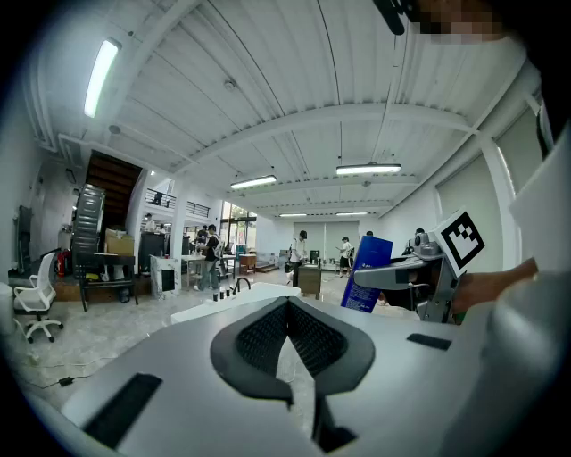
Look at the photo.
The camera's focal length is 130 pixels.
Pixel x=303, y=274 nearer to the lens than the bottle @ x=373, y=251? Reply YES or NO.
NO
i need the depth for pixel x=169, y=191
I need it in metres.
6.64 meters
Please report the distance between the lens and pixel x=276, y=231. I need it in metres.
5.58 meters
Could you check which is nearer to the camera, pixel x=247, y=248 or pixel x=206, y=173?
pixel x=206, y=173
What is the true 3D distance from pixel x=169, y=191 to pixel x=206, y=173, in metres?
6.47 meters
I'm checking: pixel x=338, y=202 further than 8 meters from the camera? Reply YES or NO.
NO
